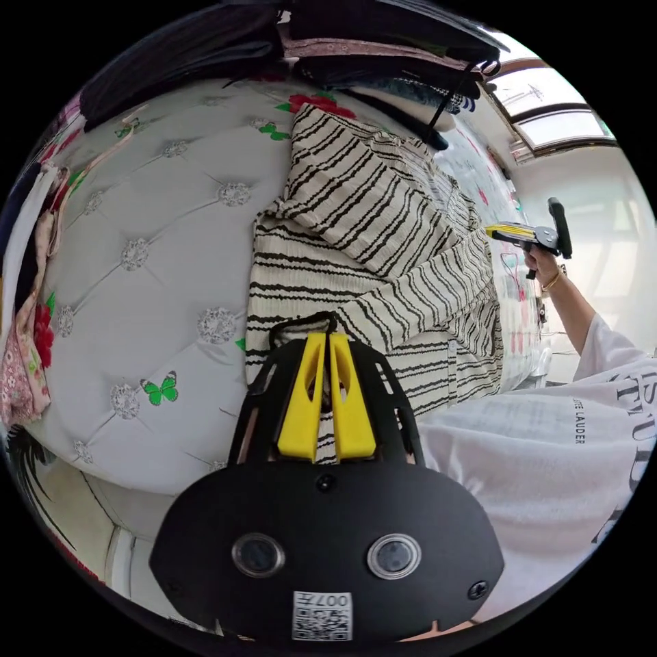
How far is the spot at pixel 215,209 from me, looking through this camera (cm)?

14.2

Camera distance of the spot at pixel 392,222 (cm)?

19.9

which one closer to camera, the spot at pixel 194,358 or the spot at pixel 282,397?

spot at pixel 282,397

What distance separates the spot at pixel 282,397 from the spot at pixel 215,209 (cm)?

18.3

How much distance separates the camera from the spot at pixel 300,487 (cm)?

4.5

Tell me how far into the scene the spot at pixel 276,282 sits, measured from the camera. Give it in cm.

16.8

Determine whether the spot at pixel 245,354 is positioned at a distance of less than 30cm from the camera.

yep

